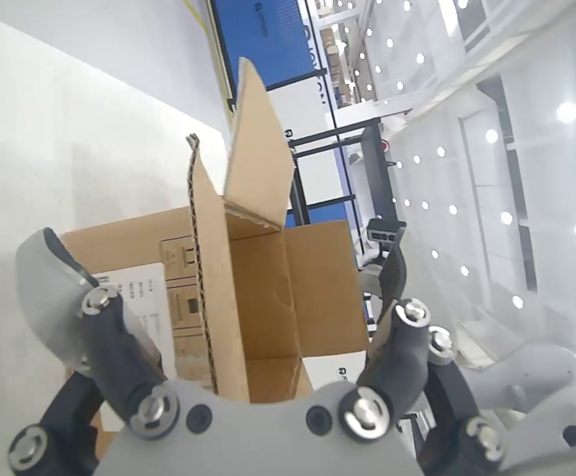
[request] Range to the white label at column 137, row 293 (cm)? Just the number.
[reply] 18
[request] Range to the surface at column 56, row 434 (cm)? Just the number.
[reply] 7
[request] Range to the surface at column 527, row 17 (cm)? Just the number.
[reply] 294
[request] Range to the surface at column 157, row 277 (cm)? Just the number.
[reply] 17
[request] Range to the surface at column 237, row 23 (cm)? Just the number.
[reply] 303
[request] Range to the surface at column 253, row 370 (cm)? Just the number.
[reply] 44
